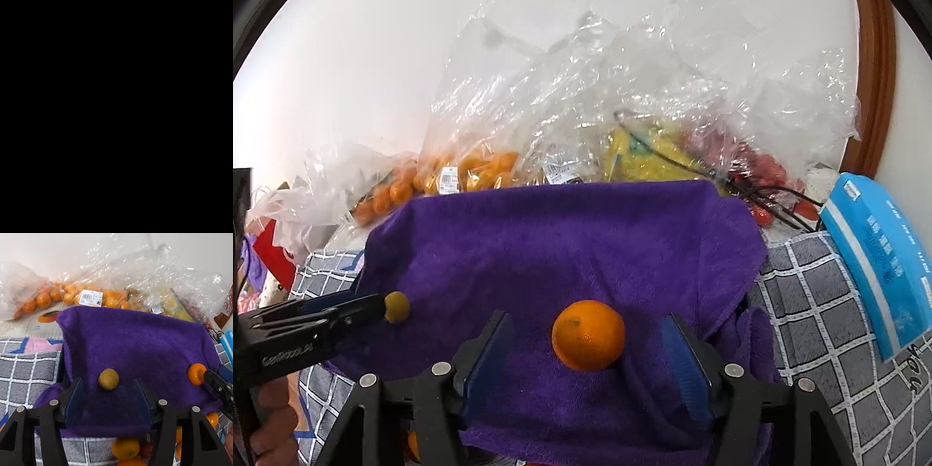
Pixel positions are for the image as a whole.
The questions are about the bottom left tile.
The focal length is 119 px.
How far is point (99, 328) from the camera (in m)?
0.217
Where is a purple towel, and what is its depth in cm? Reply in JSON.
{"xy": [135, 346], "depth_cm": 21.1}
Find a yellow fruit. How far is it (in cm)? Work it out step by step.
Pixel: (108, 378)
Endpoints: (102, 388), (115, 371)
Span in pixels = sqrt((115 - 102)^2 + (388 - 371)^2) = 21 px
Real span ≈ 2.8 cm
Distance = focal length * real span / span in pixels = 119 * 2.8 / 21 = 15.9 cm
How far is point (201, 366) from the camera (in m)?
0.165
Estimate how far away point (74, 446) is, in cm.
10.6
